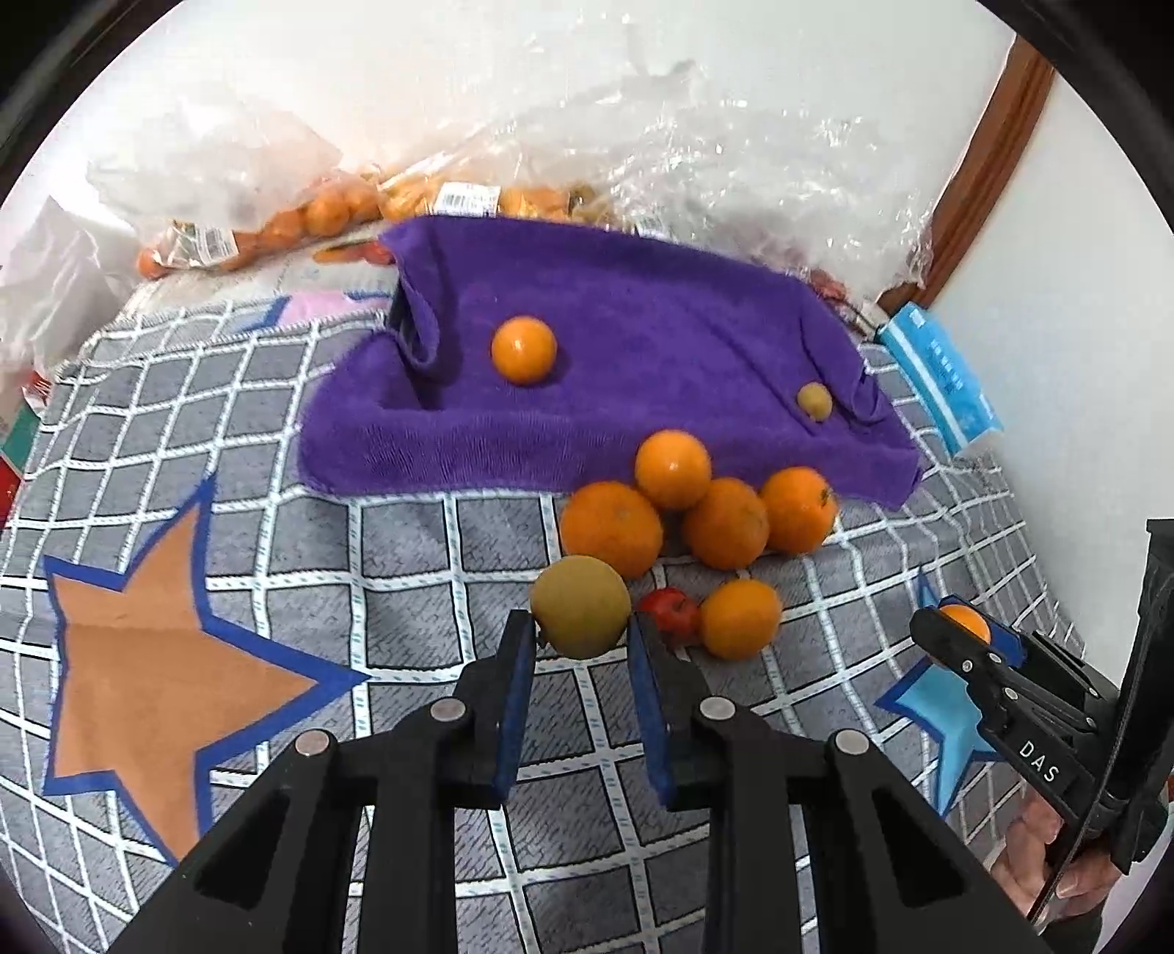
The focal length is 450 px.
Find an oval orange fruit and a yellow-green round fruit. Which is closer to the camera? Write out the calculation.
Oval orange fruit: at (739, 618), depth ≈ 16.2 cm
Yellow-green round fruit: at (580, 615), depth ≈ 11.4 cm
Compare the depths: 11.4 < 16.2
Closer to the camera: yellow-green round fruit
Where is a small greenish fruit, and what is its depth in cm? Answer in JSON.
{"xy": [815, 401], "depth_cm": 26.4}
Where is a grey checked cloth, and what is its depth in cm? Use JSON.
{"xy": [221, 412], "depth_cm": 17.9}
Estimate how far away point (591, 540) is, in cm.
16.8
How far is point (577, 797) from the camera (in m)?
0.13
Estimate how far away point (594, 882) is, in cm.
11.4
